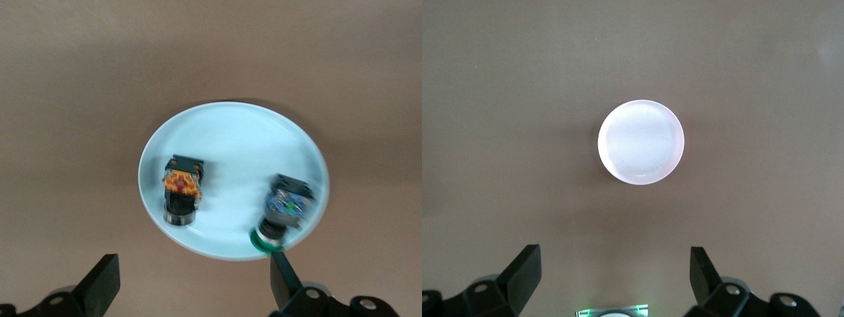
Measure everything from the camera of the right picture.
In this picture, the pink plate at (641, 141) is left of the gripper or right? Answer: right
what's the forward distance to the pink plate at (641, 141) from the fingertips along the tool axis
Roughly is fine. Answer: 16 inches
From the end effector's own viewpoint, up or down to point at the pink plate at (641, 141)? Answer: up
